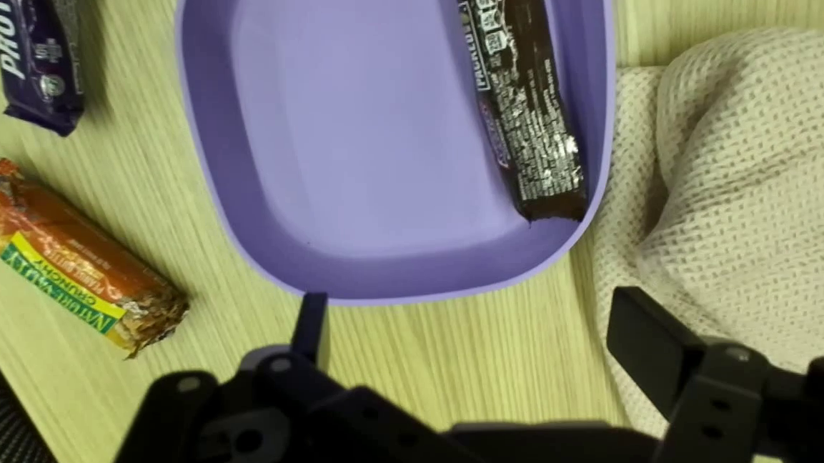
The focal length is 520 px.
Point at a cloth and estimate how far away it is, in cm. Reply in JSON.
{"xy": [730, 201], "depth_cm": 19.9}
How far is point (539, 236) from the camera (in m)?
0.262
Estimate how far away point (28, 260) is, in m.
0.271
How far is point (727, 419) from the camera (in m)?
0.085
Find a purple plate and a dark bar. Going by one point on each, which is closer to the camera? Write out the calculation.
Purple plate: at (360, 136), depth ≈ 26.2 cm
Dark bar: at (528, 113), depth ≈ 22.4 cm
Compare the depths: 22.4 < 26.2
Closer: dark bar
